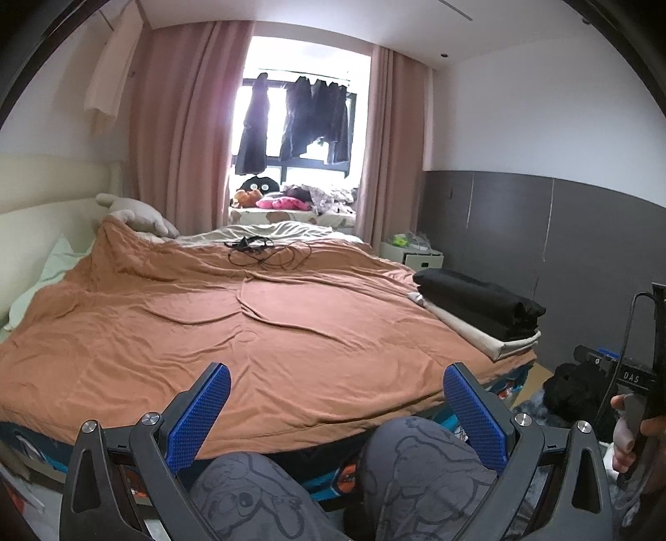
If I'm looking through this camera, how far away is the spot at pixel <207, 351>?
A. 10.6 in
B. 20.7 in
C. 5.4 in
B

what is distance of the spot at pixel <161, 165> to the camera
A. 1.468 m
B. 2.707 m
A

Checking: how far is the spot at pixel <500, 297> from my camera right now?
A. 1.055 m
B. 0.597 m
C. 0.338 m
B

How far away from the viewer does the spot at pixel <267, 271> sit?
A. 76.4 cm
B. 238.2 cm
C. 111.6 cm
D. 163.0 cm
C

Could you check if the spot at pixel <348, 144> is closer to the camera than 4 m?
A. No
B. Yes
B

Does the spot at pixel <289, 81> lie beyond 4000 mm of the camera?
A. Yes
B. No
B

